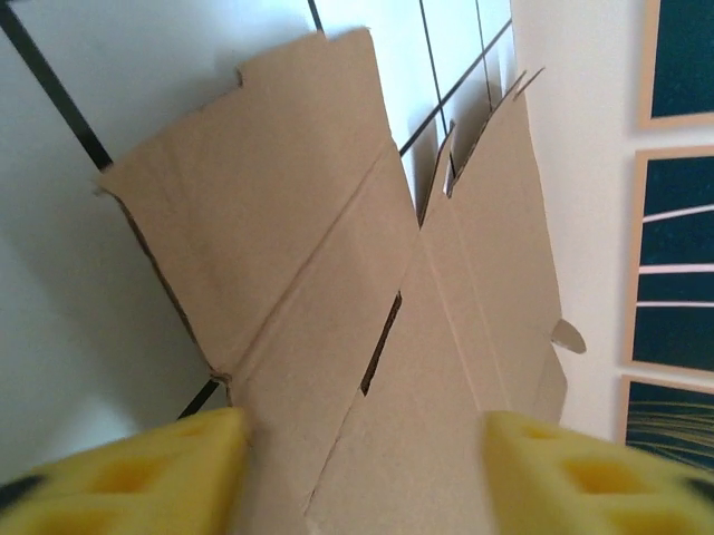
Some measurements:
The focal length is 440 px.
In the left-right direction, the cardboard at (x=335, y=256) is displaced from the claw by 1.0 centimeters left.
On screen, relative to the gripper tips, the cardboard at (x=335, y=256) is higher.
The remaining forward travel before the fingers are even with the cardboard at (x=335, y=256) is 8.9 centimeters.
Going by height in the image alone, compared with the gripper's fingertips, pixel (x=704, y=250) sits higher.
